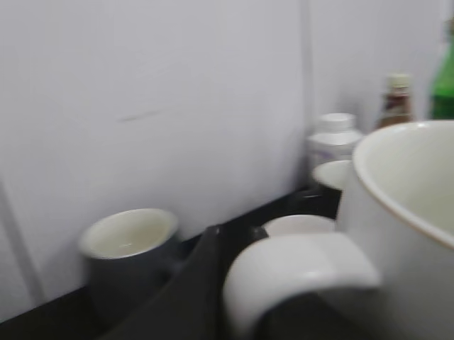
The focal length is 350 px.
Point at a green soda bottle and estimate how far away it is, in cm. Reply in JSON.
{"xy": [443, 86], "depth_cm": 36.1}
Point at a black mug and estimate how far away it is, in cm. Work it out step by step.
Position in the image: (126, 258)
Opposite edges: (87, 275), (176, 256)
Size in pixels = sqrt((176 - 87)^2 + (275 - 256)^2) = 91 px
Physical size: about 7.2 cm
Depth = focal length * physical size / size in pixels = 350 * 7.2 / 91 = 27.7 cm
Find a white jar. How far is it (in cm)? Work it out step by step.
Position in the image: (336, 137)
Opposite edges: (309, 143), (359, 131)
Size in pixels = sqrt((359 - 309)^2 + (143 - 131)^2) = 51 px
Physical size: about 6.2 cm
Depth = focal length * physical size / size in pixels = 350 * 6.2 / 51 = 42.5 cm
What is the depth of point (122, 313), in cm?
27.7
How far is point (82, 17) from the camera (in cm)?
29.9
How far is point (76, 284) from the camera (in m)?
0.344
